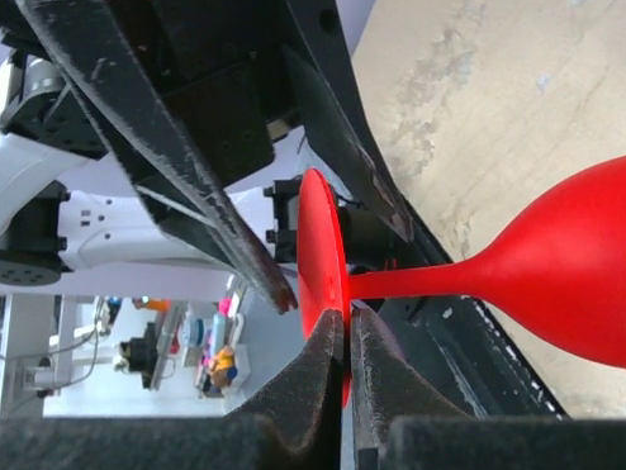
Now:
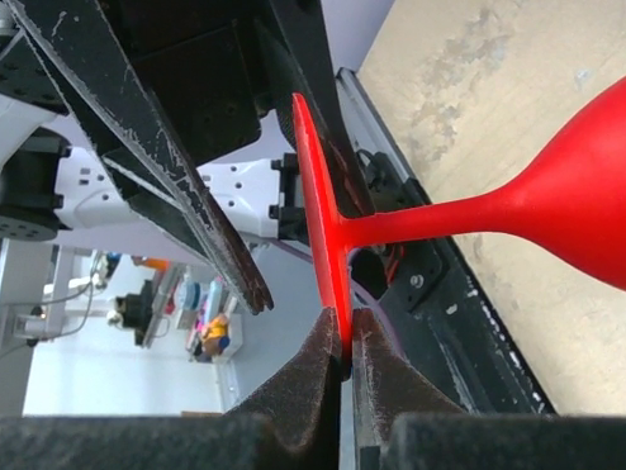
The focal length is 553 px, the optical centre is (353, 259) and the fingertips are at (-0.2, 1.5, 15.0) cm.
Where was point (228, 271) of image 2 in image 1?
[255, 275]
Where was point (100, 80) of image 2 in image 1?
[134, 114]
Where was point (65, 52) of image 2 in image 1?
[104, 92]
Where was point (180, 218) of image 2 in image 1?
[207, 235]
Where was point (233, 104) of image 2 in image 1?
[249, 131]
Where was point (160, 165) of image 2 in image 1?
[190, 184]
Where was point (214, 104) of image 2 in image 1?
[231, 132]
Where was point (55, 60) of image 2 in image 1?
[96, 100]
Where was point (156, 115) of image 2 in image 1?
[184, 141]
